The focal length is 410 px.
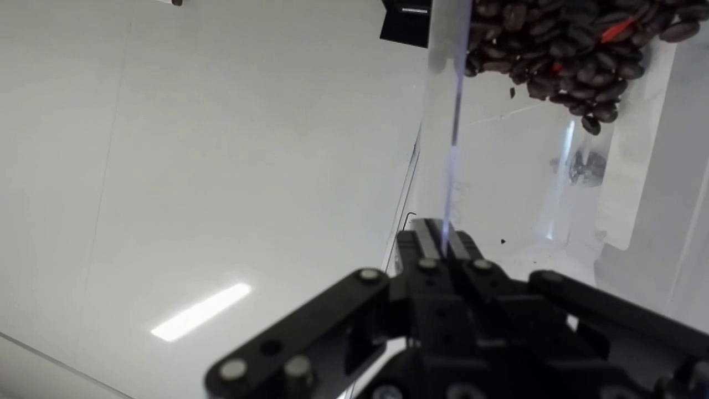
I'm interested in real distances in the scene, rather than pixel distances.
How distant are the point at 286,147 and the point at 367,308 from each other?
1.530 m

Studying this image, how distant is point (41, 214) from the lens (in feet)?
6.544

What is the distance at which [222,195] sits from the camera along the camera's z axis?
170.6 cm

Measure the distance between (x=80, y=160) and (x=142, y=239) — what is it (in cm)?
46.6

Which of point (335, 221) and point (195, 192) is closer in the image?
point (335, 221)

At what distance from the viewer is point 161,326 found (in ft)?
6.206

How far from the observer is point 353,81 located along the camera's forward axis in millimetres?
1492

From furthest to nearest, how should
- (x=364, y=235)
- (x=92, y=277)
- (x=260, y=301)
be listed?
(x=92, y=277), (x=260, y=301), (x=364, y=235)

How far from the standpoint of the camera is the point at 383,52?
1445 millimetres

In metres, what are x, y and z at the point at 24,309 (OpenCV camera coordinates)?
(-1.747, 0.581, 2.154)

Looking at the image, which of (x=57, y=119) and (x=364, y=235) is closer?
(x=364, y=235)

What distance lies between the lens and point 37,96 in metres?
1.883

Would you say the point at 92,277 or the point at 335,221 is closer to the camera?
the point at 335,221

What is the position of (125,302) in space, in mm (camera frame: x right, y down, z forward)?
(-1090, 488, 1935)

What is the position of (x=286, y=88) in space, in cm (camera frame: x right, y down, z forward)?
(-26.4, -42.8, 156.7)

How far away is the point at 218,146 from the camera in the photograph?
1.681 metres

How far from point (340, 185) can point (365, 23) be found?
592mm

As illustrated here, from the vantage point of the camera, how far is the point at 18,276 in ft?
6.953

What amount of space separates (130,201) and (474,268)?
2.006m

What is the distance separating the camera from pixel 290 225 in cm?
163.1

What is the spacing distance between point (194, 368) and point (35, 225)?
42.36 inches

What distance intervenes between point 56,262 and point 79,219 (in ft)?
0.964

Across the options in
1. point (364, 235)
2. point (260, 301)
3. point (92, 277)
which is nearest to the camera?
point (364, 235)
